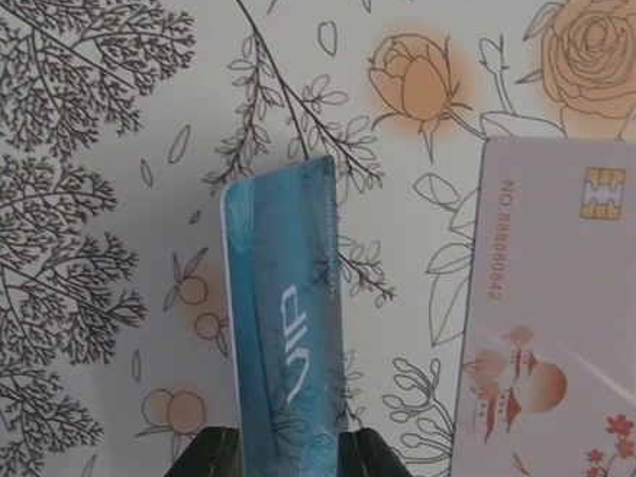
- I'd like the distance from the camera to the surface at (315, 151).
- The depth is 137 mm.
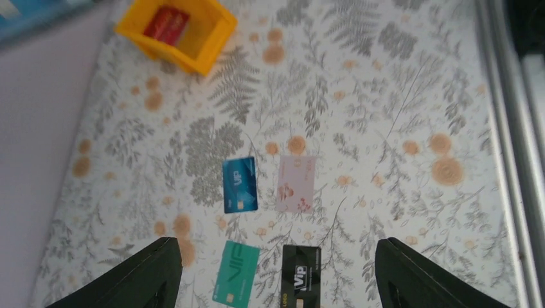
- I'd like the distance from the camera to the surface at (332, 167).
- The depth is 412 mm.
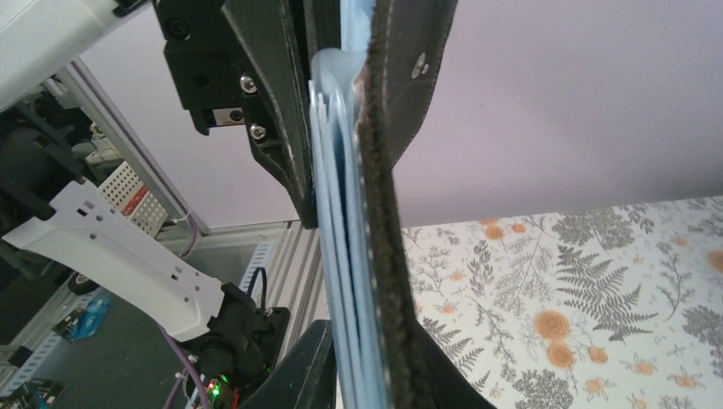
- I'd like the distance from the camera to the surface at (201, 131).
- The depth is 171 mm.
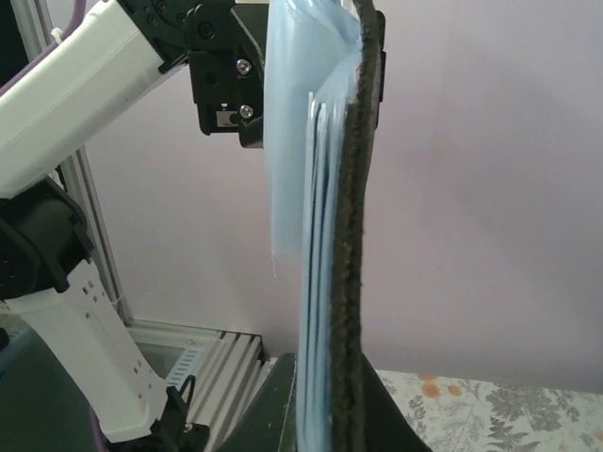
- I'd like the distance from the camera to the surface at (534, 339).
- The depth is 652 mm.
